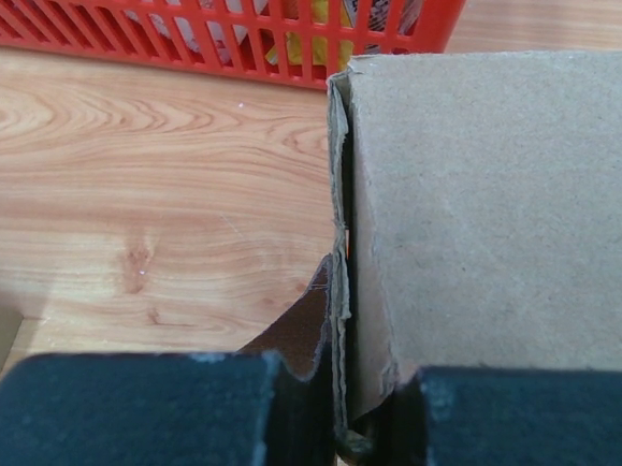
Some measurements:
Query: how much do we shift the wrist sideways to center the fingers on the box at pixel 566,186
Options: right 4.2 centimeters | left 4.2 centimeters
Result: right 4.2 centimeters
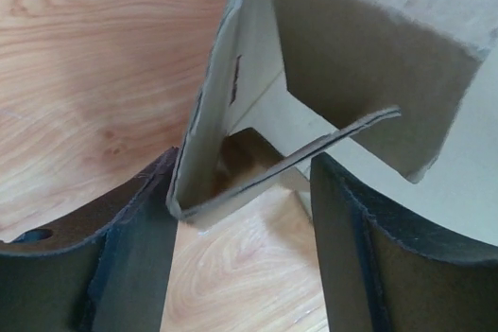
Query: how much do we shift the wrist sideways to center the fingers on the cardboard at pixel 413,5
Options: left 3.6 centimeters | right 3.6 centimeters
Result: right 3.6 centimeters
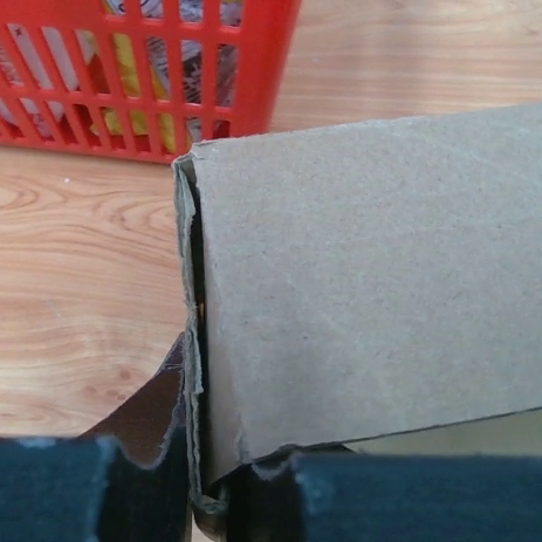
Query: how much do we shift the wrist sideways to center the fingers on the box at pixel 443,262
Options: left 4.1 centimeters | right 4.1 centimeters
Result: right 4.1 centimeters
